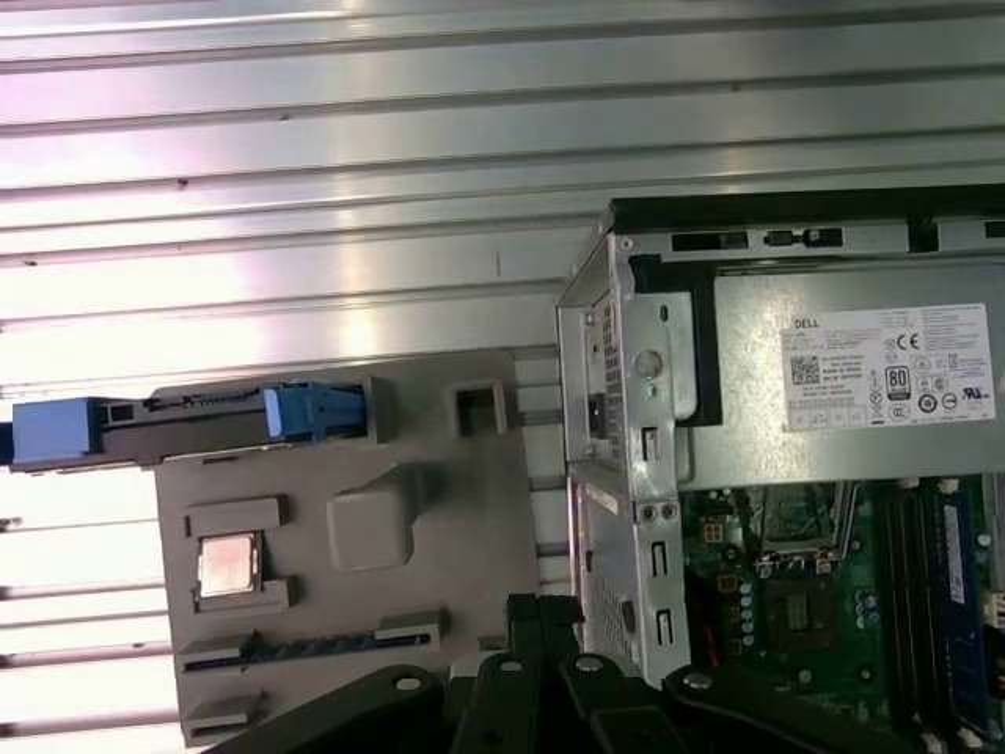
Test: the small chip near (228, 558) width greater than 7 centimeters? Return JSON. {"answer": false}
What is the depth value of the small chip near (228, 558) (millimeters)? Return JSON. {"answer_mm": 356}
